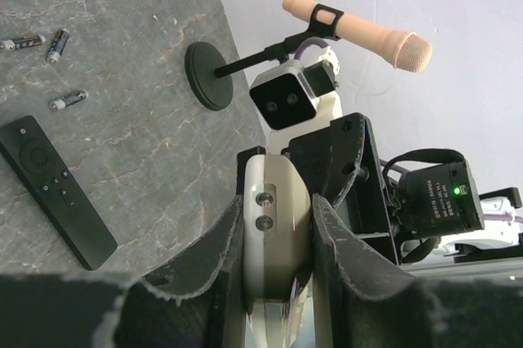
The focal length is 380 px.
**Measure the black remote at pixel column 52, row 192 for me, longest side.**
15.1 cm

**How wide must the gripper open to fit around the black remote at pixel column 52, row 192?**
3.7 cm

